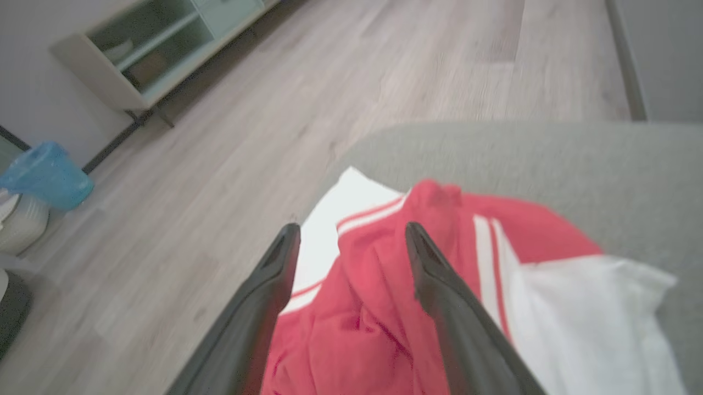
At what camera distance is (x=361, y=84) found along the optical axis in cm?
106.4

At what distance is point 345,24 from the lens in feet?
4.860

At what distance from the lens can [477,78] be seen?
87.6 cm

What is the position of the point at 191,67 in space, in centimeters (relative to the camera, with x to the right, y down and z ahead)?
(-82.8, -74.4, 136.0)

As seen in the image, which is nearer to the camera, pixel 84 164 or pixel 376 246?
pixel 376 246

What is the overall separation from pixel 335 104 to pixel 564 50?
787 millimetres

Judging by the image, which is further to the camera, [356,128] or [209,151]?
[209,151]

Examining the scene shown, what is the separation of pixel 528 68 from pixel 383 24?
2.642 ft

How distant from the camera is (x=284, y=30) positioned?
68.28 inches

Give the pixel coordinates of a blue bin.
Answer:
(43, 175)

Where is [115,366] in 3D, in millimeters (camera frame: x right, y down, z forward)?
(-597, 395, 646)

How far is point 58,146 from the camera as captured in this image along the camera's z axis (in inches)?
43.33

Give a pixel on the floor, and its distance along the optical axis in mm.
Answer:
[219,137], 1158 mm

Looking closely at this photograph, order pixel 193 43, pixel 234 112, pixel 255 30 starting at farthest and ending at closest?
1. pixel 255 30
2. pixel 193 43
3. pixel 234 112

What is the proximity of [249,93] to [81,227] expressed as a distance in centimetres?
93.6

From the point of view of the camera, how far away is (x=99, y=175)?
51.25 inches

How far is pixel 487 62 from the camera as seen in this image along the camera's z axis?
912 millimetres

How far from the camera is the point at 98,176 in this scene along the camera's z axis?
1.298 meters

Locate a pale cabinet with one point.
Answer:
(154, 50)

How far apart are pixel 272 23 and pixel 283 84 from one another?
1.045 m
